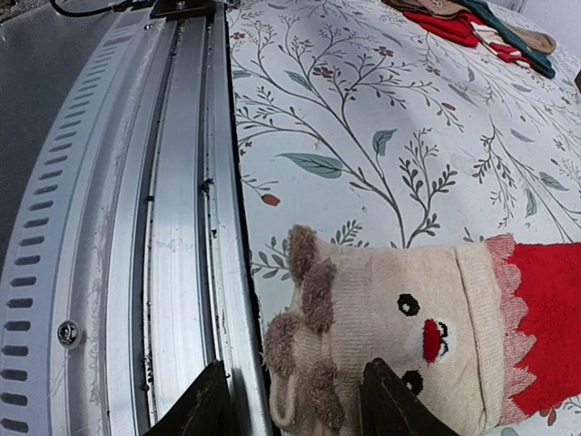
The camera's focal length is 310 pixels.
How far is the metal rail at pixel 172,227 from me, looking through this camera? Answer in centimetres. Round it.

13 centimetres

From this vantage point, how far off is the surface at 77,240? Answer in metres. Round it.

0.12 metres

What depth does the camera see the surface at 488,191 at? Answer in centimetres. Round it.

16 centimetres

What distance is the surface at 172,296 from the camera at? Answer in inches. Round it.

4 inches

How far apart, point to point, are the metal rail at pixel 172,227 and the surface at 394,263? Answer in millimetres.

95 millimetres

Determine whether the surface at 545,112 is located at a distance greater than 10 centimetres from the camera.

yep

